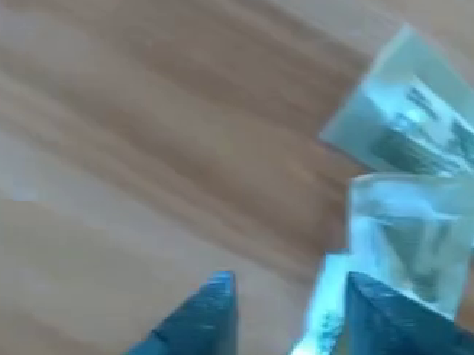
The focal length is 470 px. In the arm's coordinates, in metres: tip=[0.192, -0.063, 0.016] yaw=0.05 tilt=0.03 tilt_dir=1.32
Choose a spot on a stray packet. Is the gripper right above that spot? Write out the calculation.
Stray packet: at (413, 125)
Where the gripper would land: (287, 235)
Offset right in the picture ~ 0.033 m
Offset up in the picture ~ 0.034 m
Picture right, in the arm's axes = (cos(yaw), sin(yaw)) = (cos(0.05), sin(0.05)) = (0.999, 0.050)
Picture up, in the arm's axes = (-sin(yaw), cos(yaw)) = (-0.050, 0.999)
Move = offset right * picture right + offset up * picture up = 0.033 * (0.999, 0.050) + 0.034 * (-0.050, 0.999) = (0.031, 0.036) m
Target = tip + move = (0.192, -0.063) + (0.031, 0.036) = (0.223, -0.027) m
Distance to move = sqrt(0.031**2 + 0.036**2) = 0.048 m
Lined up (within 0.02 m)? 0.048 >= 0.02, so no
